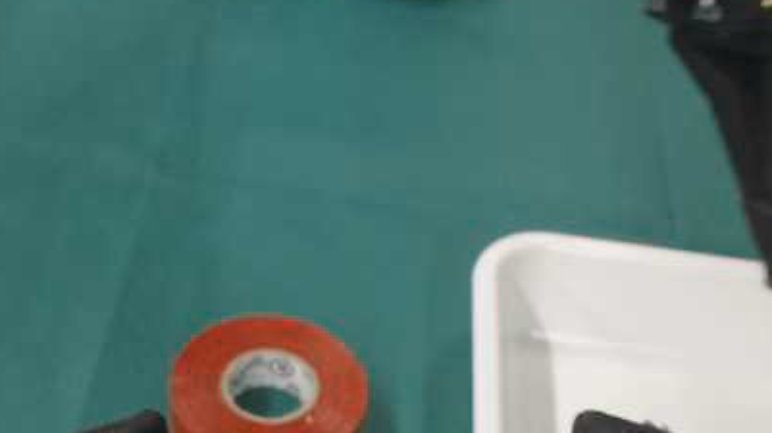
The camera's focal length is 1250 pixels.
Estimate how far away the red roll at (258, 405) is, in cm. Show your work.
Physical size: about 7.1 cm
Opposite edges: (170, 405), (366, 405)
Apparent size = 366 - 170 = 196 px
Depth = focal length * physical size / apparent size = 1250 * 7.1 / 196 = 45.3 cm
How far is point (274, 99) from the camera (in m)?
0.601
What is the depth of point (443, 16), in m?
0.671
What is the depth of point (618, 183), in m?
0.599
